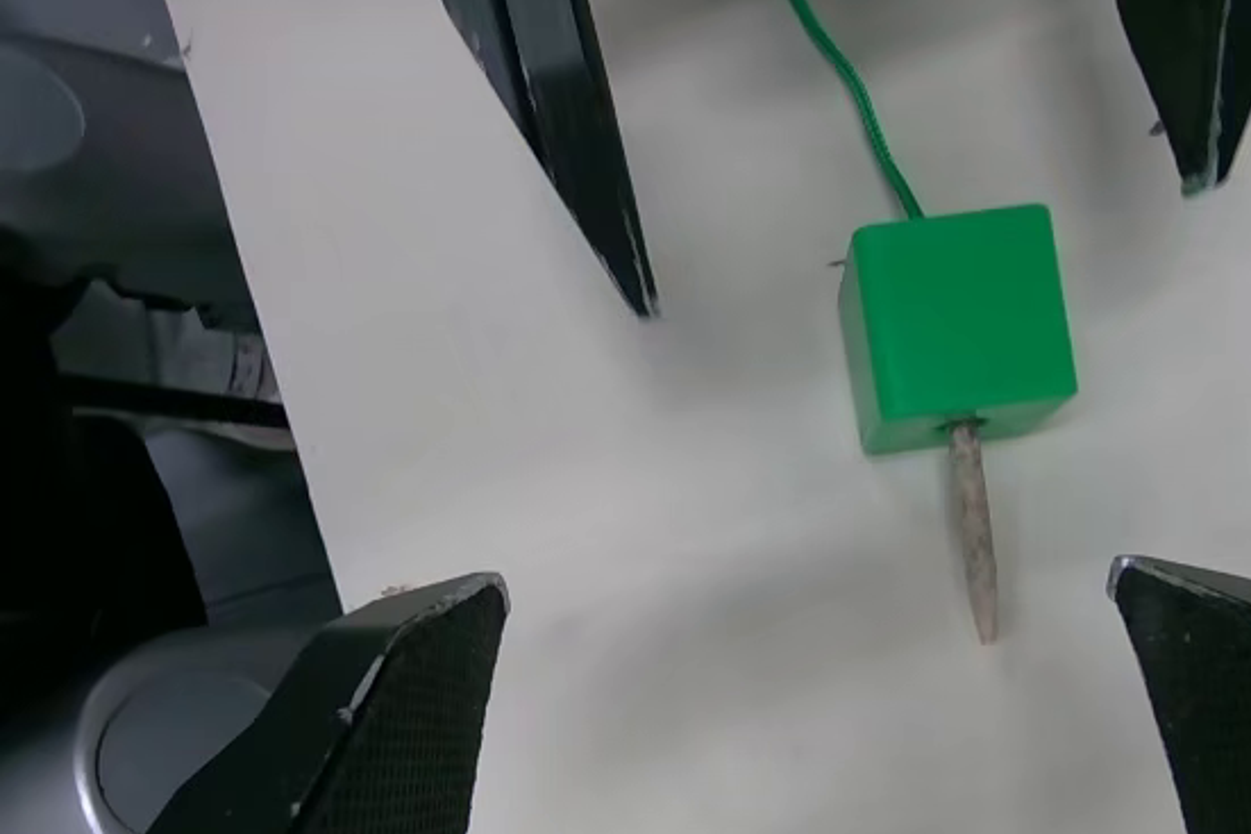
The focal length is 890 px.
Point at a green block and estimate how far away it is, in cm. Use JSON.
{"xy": [950, 303], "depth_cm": 12.6}
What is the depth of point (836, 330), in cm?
15.4
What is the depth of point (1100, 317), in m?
0.150
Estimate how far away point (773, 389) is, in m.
0.153
